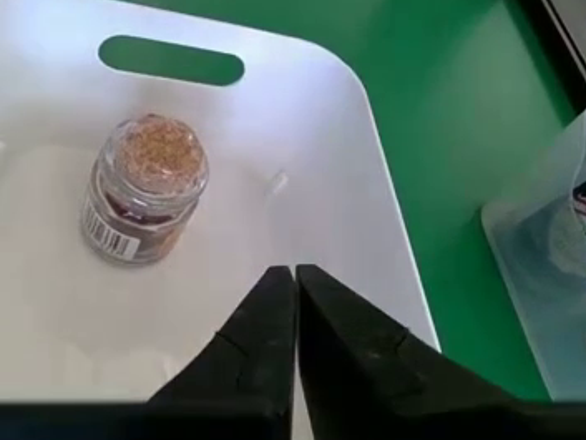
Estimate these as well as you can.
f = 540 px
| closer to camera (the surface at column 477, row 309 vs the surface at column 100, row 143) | the surface at column 100, row 143 |
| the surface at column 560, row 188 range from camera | 285 mm |
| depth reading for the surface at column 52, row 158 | 219 mm |
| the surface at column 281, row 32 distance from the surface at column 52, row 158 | 178 mm |
